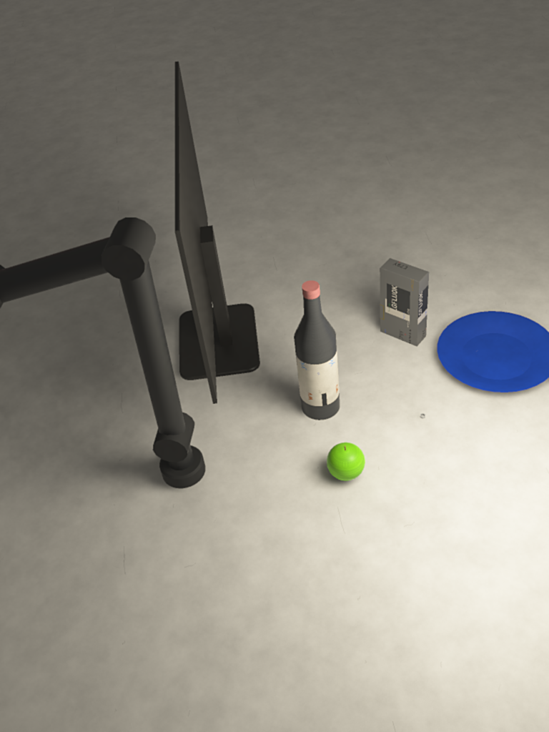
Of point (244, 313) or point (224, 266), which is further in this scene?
point (224, 266)

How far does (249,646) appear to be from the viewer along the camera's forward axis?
122.4cm

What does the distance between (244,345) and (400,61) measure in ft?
4.71

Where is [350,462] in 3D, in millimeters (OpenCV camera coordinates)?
(133, 168, 1390)

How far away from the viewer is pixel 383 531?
1349 mm

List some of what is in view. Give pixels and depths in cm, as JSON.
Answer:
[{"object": "bottle", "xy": [317, 358], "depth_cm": 142.7}, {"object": "plate", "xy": [495, 351], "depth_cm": 162.4}]

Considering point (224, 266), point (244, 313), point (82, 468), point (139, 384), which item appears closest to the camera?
point (82, 468)

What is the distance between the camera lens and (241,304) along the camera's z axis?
180.1 centimetres

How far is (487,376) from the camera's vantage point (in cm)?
157.6

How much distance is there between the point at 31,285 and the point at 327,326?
515 millimetres

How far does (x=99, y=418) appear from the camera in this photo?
1604mm

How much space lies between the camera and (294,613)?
4.122ft

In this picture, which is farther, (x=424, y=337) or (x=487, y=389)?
(x=424, y=337)

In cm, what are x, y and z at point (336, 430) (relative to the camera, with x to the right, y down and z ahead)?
(11.8, 12.3, 151.9)

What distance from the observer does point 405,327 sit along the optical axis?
5.404ft

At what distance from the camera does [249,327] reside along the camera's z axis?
1.74 metres

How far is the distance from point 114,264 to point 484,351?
0.84m

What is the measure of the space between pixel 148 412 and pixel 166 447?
0.774 ft
